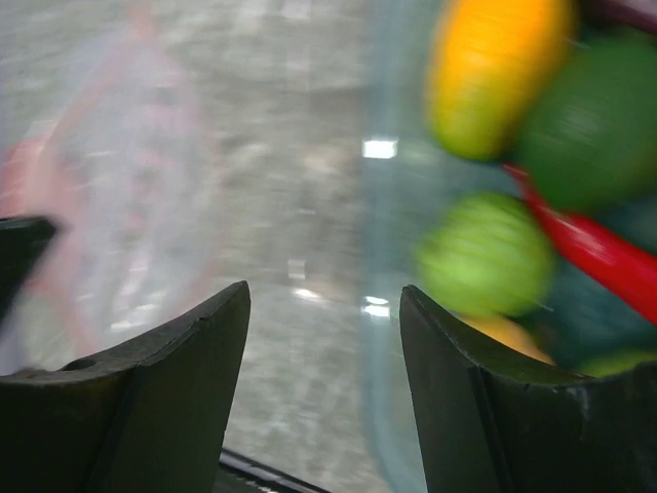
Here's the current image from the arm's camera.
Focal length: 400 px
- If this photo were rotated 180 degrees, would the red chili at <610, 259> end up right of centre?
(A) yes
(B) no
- B
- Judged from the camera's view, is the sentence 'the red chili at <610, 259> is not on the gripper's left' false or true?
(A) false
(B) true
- B
